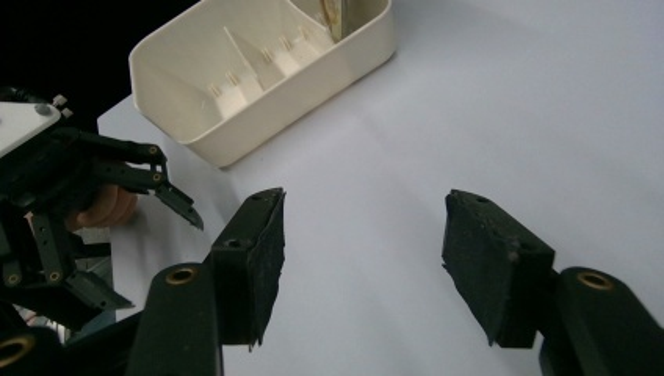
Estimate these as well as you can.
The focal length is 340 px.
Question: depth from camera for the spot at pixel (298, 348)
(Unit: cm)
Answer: 21.1 centimetres

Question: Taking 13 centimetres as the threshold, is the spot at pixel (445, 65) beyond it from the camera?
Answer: yep

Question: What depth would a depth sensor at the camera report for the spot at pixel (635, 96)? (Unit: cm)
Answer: 21.5 centimetres

